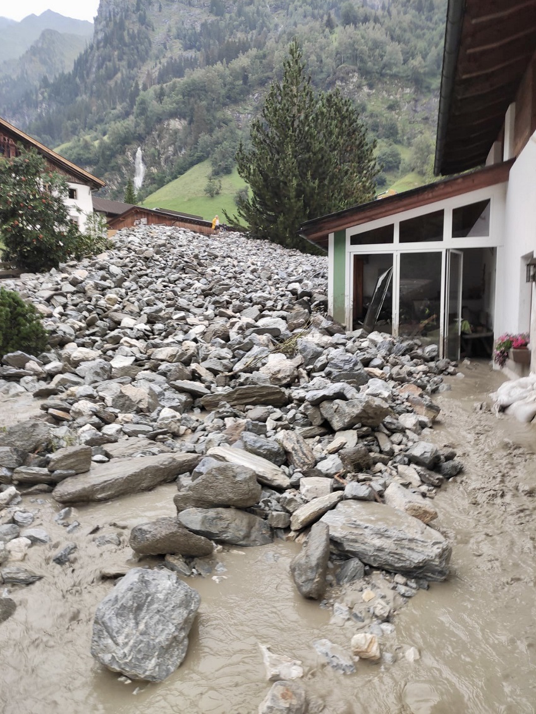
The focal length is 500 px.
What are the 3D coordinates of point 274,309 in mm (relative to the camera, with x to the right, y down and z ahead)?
(160, -1134, 11930)

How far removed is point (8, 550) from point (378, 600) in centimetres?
274

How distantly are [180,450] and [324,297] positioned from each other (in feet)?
25.0

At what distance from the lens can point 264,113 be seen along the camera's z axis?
80.9ft

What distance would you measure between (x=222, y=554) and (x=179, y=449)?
1907 millimetres

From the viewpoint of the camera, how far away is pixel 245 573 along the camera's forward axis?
3.80m

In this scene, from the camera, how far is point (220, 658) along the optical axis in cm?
299

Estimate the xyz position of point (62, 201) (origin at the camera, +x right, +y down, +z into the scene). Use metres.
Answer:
(-6.86, -5.19, 16.67)

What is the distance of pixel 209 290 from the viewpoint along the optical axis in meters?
13.4

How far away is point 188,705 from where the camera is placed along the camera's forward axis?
2.68 meters

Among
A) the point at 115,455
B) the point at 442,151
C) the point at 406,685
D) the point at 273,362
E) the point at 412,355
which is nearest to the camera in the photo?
the point at 406,685

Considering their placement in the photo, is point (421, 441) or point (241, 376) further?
point (241, 376)

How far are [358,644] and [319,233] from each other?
9.56 meters

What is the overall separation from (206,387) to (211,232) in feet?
72.8

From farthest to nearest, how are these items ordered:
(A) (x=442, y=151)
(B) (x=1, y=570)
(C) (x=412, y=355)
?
(A) (x=442, y=151), (C) (x=412, y=355), (B) (x=1, y=570)

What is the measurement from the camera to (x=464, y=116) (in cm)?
1014

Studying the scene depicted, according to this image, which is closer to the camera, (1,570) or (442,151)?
(1,570)

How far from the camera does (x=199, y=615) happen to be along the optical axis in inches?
131

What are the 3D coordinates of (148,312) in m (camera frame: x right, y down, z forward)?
(-2.74, -1.03, 11.45)

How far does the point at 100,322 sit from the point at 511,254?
8.27 metres

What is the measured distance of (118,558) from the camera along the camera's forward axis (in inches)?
150

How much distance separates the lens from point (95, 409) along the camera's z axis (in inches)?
252

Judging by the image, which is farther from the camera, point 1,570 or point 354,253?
point 354,253
